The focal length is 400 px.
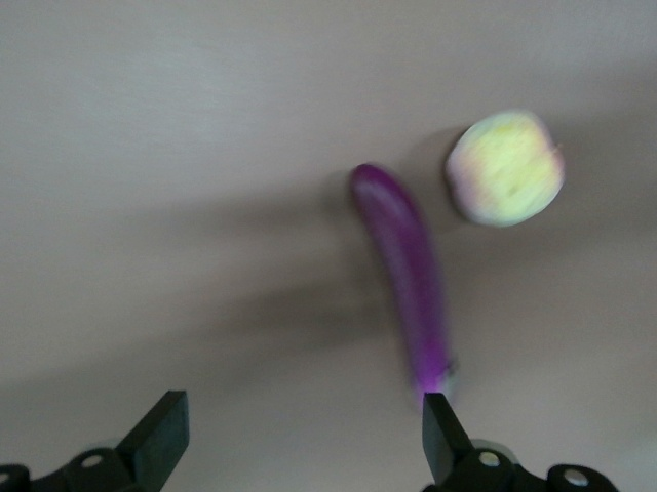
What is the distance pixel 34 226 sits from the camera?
0.261m

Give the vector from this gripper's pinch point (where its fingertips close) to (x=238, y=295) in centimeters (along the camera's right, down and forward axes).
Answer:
(-6.0, -2.8, 13.7)

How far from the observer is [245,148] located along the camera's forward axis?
27.7cm

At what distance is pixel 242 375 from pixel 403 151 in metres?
0.217

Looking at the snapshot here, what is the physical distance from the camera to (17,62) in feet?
0.780

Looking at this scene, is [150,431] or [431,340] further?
[431,340]

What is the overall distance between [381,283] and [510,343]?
145 millimetres

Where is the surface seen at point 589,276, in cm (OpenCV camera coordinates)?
(24.0, 2.4, 36.7)

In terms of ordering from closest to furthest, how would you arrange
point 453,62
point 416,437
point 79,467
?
point 79,467
point 453,62
point 416,437

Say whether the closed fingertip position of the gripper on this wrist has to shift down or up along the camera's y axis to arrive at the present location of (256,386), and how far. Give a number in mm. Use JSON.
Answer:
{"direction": "down", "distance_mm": 49}

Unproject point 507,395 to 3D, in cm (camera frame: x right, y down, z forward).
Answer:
(16.9, 13.9, 38.0)

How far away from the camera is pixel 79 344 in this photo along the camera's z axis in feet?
0.935

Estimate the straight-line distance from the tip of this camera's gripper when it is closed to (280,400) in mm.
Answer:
180

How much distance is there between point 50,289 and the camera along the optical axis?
27.2cm

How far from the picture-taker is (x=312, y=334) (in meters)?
0.322

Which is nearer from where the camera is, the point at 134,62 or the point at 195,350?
the point at 134,62

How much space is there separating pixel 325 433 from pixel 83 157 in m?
0.285

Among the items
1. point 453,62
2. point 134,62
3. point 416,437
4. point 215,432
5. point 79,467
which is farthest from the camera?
point 416,437

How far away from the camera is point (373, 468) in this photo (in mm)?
367

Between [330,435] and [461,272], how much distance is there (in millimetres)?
182

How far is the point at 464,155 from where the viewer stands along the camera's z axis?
0.879 feet

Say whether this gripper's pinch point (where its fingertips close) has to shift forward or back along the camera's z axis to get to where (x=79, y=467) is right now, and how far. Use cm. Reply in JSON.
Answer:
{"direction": "back", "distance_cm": 6.4}

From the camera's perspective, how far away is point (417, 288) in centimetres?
28.7

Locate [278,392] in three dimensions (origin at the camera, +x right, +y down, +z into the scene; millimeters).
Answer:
(-44, 117, 328)

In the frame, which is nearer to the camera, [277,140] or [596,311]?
[277,140]

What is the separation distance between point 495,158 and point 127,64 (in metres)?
0.243
